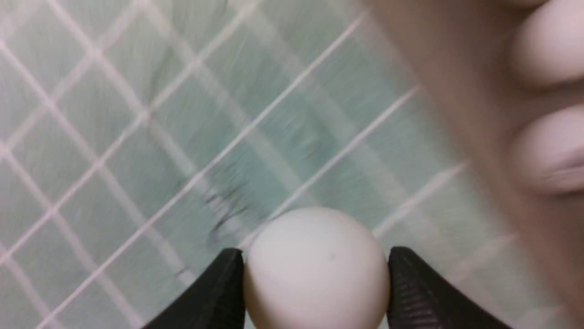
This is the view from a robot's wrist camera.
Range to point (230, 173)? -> approx. 9.5 in
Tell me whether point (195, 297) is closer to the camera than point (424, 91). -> yes
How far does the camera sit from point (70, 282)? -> approx. 10.0 in
